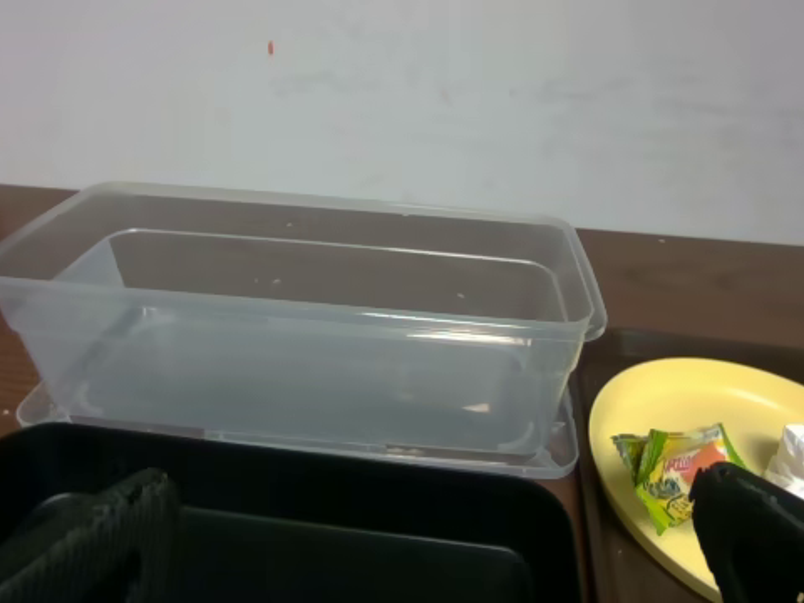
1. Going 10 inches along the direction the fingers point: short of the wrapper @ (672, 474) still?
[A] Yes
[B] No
B
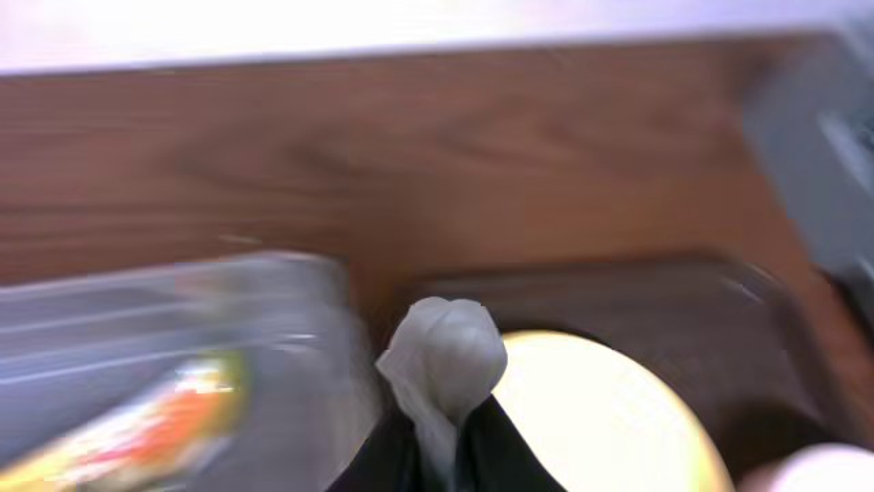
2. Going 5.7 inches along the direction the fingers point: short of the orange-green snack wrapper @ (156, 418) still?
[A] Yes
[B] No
B
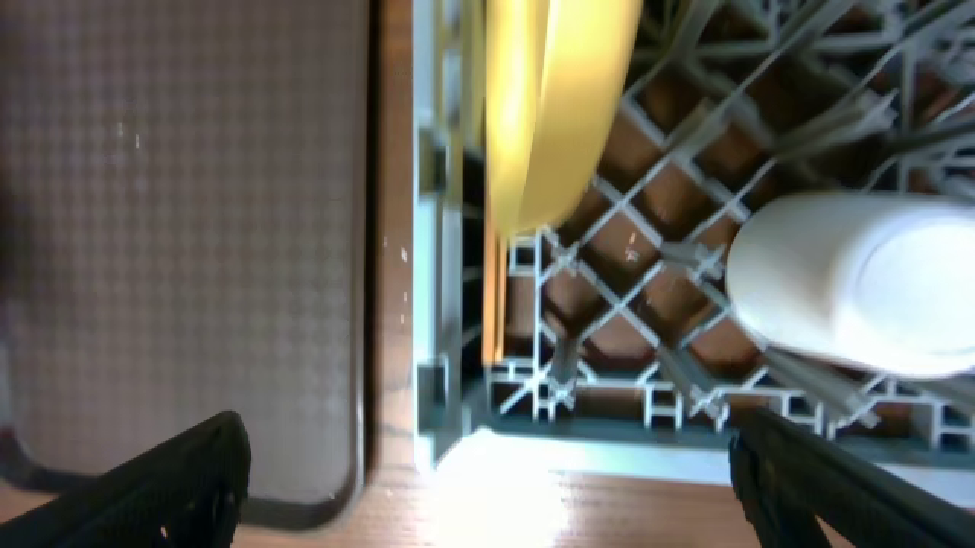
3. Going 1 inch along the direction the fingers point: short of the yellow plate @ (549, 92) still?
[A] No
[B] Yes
B
